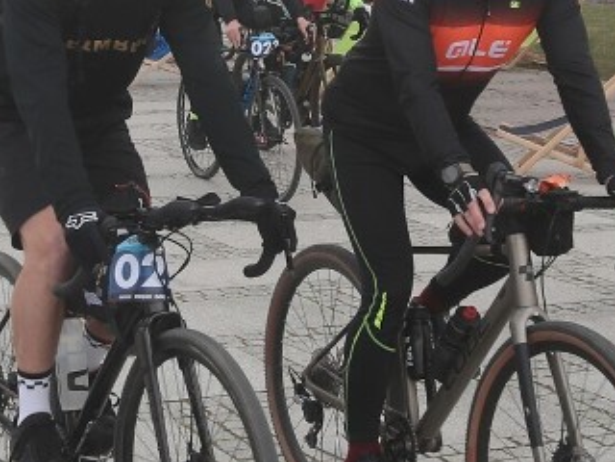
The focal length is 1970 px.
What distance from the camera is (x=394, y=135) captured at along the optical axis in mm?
5319

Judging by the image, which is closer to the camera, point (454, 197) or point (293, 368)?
point (454, 197)

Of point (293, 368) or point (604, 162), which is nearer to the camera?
point (604, 162)

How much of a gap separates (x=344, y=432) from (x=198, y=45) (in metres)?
1.14

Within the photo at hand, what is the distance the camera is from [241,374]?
14.3 ft

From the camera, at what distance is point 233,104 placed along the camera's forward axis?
4.90m

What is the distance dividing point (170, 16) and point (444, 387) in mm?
1197

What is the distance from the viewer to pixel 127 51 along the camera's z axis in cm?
500

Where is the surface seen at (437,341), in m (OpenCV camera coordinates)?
(0.34, 0.29, 5.21)

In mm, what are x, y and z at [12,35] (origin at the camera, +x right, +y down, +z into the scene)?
(-704, -465, 4672)

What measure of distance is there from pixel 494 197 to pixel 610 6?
2464 cm

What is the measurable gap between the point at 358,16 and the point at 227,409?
9.17 metres

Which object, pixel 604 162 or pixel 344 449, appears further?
pixel 344 449

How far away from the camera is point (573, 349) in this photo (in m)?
4.47

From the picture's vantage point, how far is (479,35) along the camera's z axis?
5135 millimetres

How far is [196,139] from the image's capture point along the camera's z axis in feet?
41.8

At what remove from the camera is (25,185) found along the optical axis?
5043 millimetres

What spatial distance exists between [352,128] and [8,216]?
97 centimetres

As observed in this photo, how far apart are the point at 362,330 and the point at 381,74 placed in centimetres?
71

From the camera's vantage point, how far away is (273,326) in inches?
231

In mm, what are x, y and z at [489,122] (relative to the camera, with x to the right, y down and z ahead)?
(1455, -870, 15785)
